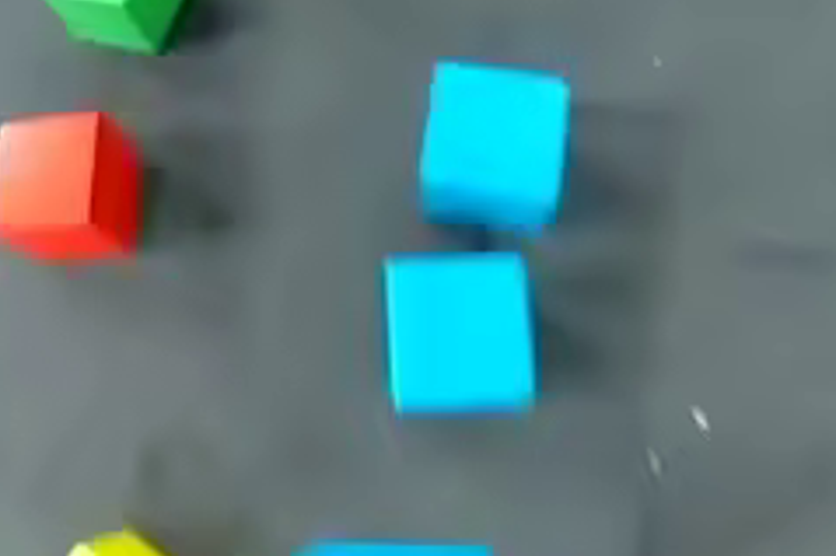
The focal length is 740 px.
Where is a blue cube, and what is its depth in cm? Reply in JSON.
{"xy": [494, 159], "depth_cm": 16.1}
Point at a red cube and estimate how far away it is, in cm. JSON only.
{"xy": [64, 169], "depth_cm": 16.4}
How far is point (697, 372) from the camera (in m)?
0.182
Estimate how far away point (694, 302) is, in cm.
18.5
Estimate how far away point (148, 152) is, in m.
0.195
